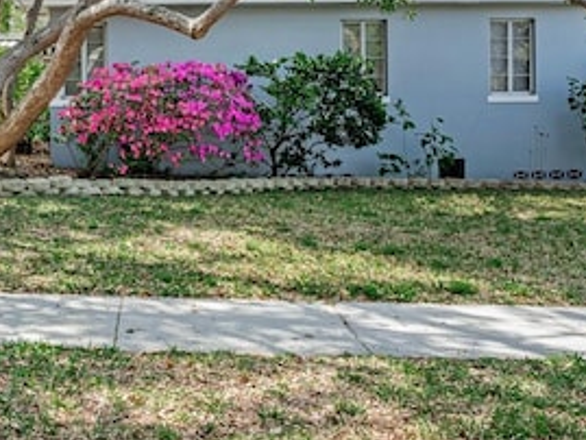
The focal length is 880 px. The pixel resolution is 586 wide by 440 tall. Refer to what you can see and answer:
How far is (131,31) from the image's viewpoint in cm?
1463

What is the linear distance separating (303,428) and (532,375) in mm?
1758

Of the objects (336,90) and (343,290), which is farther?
(336,90)

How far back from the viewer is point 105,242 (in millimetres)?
8971

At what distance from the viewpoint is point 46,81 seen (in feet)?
41.6

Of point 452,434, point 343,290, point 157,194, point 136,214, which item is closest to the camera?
point 452,434

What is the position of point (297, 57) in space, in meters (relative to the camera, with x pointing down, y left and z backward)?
(-2.68, -0.06, -14.59)

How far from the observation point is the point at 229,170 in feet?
49.8

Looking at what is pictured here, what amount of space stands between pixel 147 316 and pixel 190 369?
121 centimetres

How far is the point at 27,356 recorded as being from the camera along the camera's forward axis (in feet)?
16.9

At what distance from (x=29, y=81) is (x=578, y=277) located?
10702mm

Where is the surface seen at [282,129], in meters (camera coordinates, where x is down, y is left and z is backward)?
(-1.51, 0.19, -14.84)

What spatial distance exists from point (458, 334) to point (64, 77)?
8.29m

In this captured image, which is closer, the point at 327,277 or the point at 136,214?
the point at 327,277

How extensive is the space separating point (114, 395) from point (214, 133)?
10172 mm

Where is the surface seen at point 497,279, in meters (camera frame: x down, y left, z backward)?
(0.51, -1.77, -8.38)

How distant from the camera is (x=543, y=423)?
15.6 feet

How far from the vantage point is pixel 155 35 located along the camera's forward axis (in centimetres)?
1475

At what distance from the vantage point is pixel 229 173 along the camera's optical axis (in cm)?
1515

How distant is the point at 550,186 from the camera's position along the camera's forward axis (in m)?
15.9

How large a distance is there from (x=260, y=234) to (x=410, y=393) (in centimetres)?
503

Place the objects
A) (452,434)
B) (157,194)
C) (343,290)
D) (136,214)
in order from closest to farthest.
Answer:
(452,434) → (343,290) → (136,214) → (157,194)
